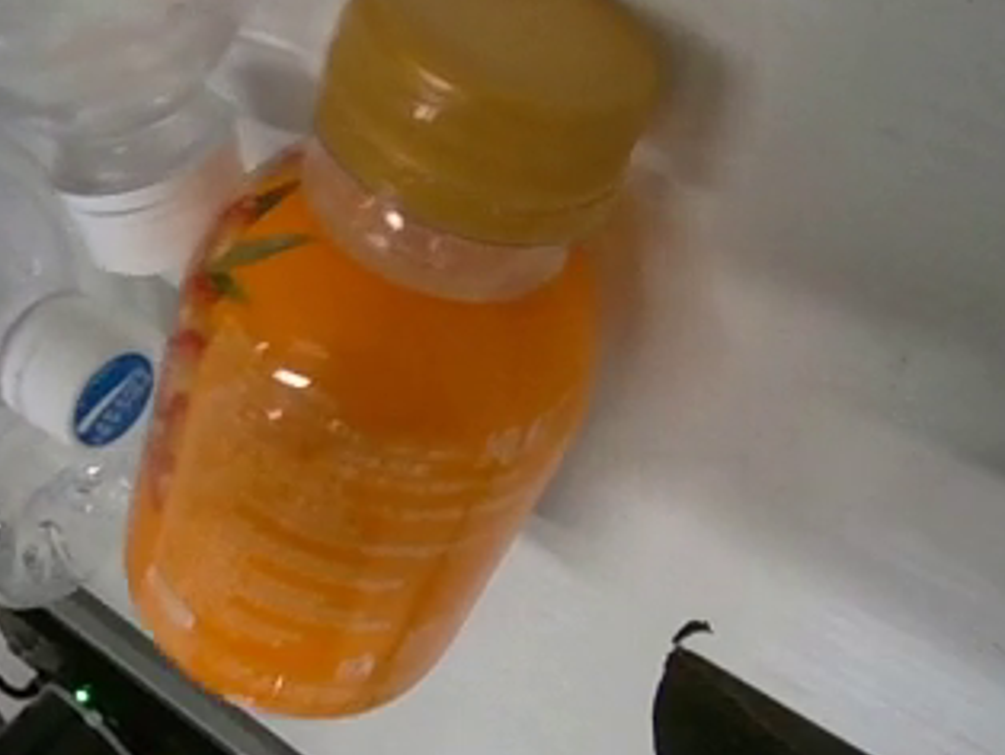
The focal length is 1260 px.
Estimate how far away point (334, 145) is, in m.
0.156
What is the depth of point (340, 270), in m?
0.163
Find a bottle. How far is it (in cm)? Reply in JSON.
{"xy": [379, 372], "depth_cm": 16.3}
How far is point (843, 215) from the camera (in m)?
0.158
